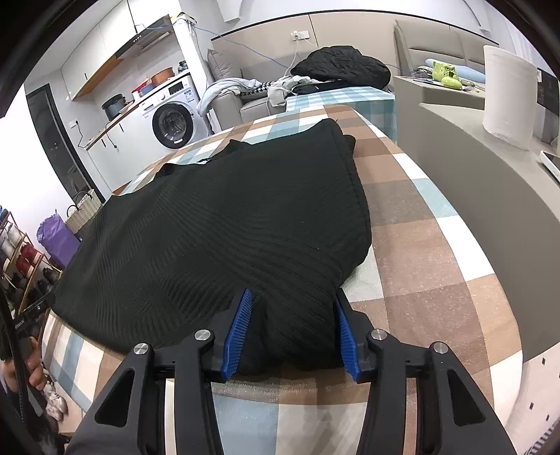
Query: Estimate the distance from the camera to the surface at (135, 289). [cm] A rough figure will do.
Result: 17 cm
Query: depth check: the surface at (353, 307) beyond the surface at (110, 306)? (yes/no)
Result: no
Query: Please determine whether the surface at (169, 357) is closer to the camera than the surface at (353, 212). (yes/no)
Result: yes
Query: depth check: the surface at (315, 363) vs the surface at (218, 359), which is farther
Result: the surface at (315, 363)
